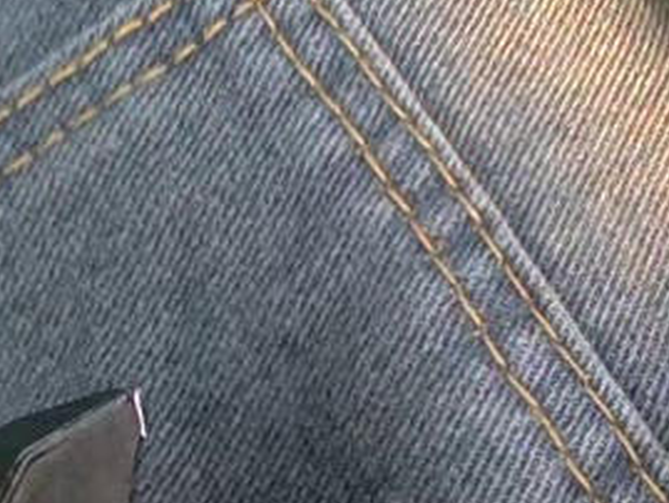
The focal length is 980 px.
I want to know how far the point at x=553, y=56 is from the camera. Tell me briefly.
Estimated at 11.5 cm.
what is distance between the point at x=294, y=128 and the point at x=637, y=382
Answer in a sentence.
The distance is about 4.6 cm.
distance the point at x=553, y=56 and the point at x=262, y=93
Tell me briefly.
Around 3.4 cm.
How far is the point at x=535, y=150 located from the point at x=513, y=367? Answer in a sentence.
The distance is about 2.4 cm.
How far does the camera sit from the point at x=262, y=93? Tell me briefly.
Maybe 11.2 cm.
